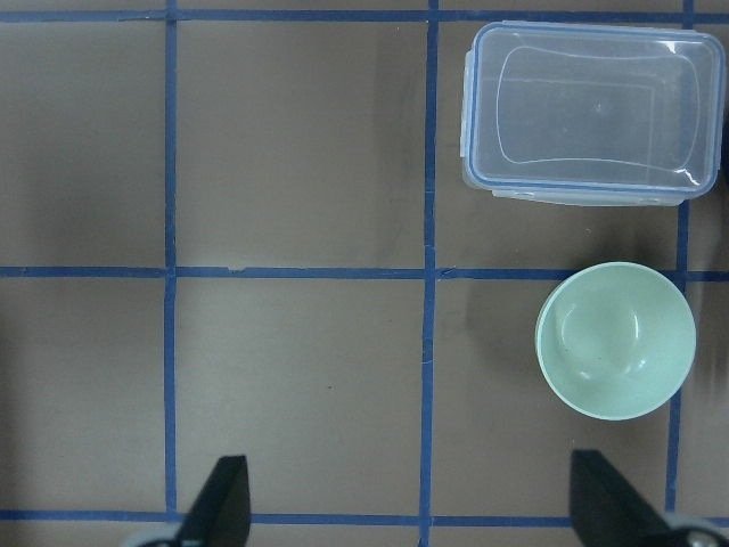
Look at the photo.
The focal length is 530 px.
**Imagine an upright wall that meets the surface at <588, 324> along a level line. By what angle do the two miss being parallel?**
86 degrees

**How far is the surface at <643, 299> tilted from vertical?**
29 degrees

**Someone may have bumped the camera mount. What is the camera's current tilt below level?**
88 degrees

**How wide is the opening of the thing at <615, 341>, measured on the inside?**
12.5 centimetres

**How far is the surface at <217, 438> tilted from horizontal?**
0 degrees

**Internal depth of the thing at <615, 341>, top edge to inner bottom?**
4.9 centimetres

